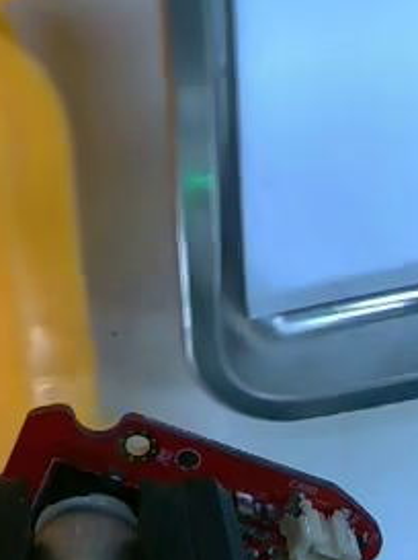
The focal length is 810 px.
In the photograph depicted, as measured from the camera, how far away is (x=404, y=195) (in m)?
0.28

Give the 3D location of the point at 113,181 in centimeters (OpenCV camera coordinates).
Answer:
(-3.0, -3.1, 25.2)

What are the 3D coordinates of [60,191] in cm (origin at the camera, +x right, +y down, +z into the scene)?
(-3.2, -1.9, 17.3)

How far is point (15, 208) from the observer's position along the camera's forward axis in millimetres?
173

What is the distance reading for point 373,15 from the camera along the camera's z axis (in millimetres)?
240

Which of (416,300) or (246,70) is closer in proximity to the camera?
(246,70)

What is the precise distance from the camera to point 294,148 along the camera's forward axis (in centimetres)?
25.8

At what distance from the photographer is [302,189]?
0.27m

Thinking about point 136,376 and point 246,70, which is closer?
point 246,70

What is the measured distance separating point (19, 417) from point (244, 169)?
120 mm

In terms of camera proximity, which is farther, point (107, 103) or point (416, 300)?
point (416, 300)

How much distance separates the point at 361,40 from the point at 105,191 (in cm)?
9.1

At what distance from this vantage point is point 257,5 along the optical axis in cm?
22.8

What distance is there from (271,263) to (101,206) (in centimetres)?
6.2

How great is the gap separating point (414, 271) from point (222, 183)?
0.08 meters

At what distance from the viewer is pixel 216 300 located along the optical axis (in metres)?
0.25

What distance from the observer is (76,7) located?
0.22 meters
